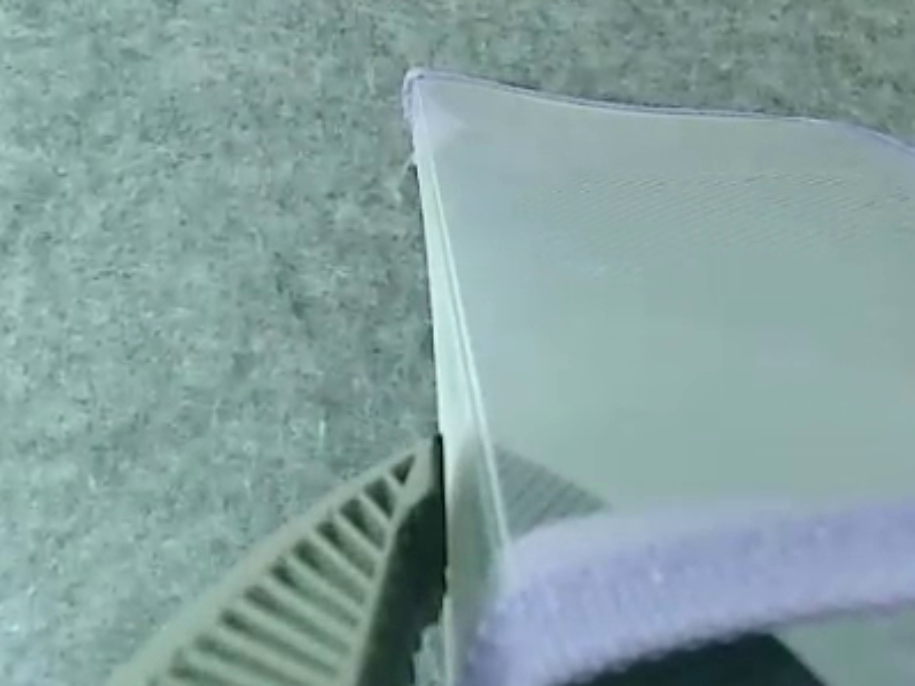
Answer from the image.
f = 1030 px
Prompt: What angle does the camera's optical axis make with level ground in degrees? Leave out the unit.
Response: 75

